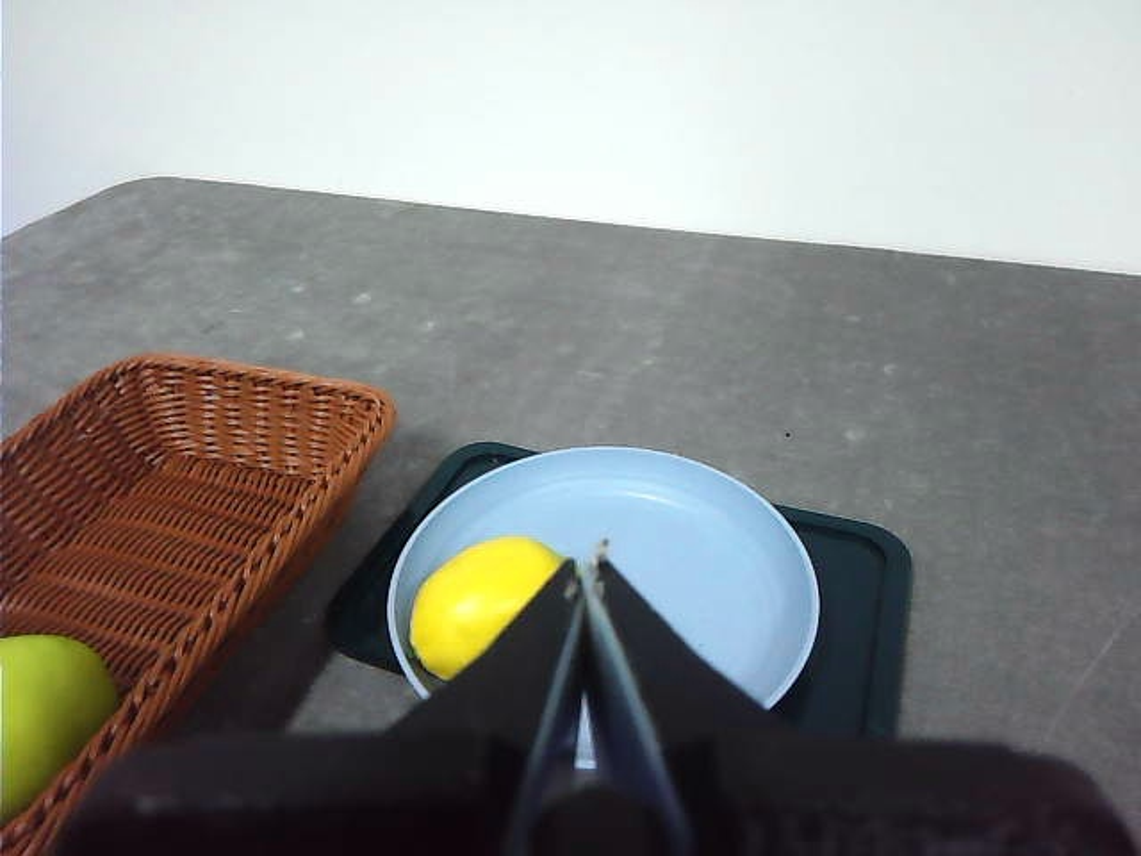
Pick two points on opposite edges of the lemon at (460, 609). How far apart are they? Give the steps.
Actual span ≈ 6.6 cm
Endpoints: (419, 656), (524, 538)
Apparent span = √((524 - 419)² + (656 - 538)²) = 158 px
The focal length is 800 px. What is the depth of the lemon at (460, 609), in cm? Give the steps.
Distance = focal length × actual span / apparent span = 800 × 6.6 / 158 = 33.4 cm
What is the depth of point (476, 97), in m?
0.761
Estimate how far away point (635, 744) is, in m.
0.087
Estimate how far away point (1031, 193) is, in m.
0.646
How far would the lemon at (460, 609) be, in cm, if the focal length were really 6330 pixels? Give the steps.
Distance = focal length × actual span / apparent span = 6330 × 6.6 / 158 = 264.4 cm
